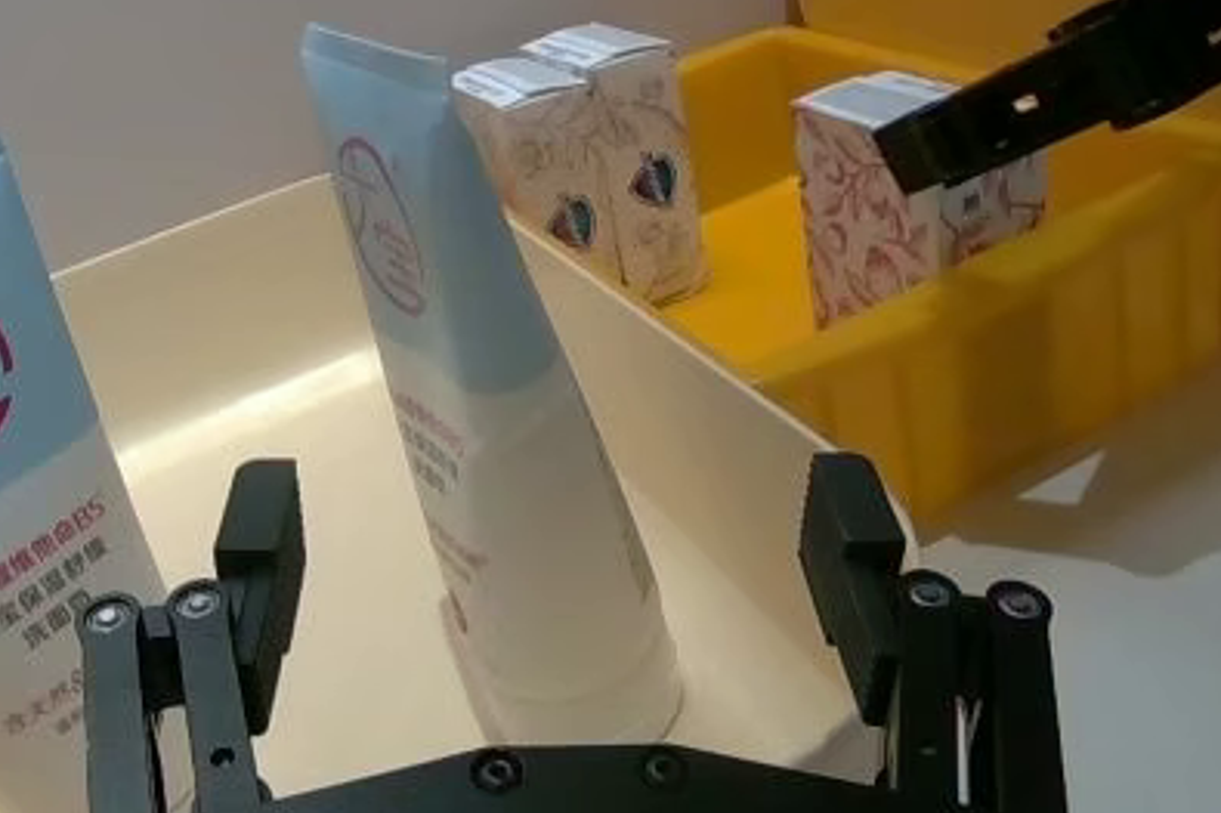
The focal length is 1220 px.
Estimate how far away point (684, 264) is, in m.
0.471
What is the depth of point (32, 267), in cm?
25.5
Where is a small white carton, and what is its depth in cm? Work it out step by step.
Pixel: (629, 66)
Edge pixels: (588, 27), (701, 284)
Span in pixels = √((701 − 588)² + (284 − 27)²) = 281 px
True span ≈ 10.8 cm
Distance = focal length × true span / span in pixels = 1220 × 10.8 / 281 = 46.9 cm
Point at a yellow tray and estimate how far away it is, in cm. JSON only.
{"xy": [1043, 338], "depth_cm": 32.4}
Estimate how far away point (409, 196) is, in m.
0.223
